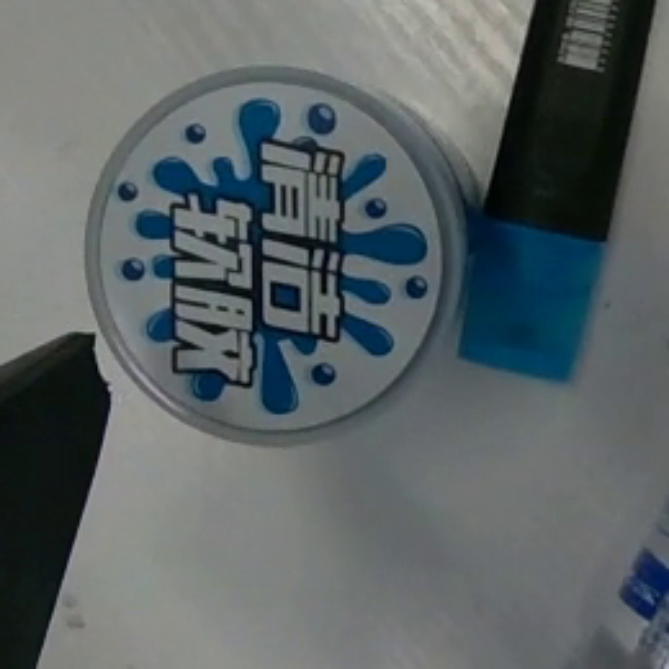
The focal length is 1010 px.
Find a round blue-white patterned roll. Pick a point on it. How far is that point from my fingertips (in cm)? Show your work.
Where the fingertips would meet: at (389, 362), depth ≈ 14.9 cm
Round blue-white patterned roll: at (279, 227), depth ≈ 16.4 cm
Forward = object depth - fingertip depth = 16.4 - 14.9 = 1.5 cm
Right of the fingertips ≈ -1.9 cm
Down from the fingertips ≈ -2.0 cm
Distance = √(forward² + right² + down²) = √(1.5² + (-1.9)² + (-2.0)²) = 3.1 cm
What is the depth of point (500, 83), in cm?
22.7
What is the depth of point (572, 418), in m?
0.23
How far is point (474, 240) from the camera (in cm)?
21.8
